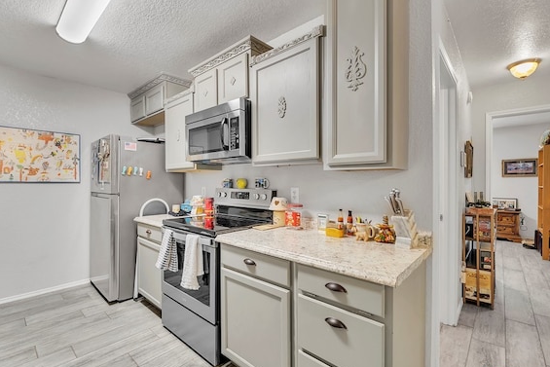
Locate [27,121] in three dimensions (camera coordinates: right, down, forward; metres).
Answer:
(-2.71, -0.68, 2.95)

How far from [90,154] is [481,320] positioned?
14.7 ft

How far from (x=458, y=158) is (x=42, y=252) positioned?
4.41m

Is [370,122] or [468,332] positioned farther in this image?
[468,332]

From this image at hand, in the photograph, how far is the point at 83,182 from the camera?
10.9 ft

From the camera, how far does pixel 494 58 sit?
303 cm

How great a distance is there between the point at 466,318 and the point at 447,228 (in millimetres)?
931

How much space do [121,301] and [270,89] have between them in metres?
2.61

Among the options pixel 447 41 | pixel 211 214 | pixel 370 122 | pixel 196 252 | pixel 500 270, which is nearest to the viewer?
pixel 370 122

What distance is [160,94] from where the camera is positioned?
10.5 feet

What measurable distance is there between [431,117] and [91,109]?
3668 millimetres

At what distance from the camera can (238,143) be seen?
213cm

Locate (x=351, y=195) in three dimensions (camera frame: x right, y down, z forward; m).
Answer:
(0.52, 0.08, 1.93)

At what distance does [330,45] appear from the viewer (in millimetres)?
1666

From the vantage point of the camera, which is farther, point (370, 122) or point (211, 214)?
point (211, 214)

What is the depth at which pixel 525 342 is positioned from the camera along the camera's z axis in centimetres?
218

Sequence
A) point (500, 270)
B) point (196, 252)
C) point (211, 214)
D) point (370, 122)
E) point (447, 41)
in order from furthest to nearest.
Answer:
point (500, 270), point (211, 214), point (447, 41), point (196, 252), point (370, 122)

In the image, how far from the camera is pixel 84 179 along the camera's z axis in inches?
132

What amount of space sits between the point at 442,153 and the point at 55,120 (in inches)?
159

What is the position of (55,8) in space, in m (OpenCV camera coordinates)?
(-1.57, -1.25, 1.95)

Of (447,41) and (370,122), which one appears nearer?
(370,122)

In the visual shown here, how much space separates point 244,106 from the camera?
2.12 metres

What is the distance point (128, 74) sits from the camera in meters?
3.09
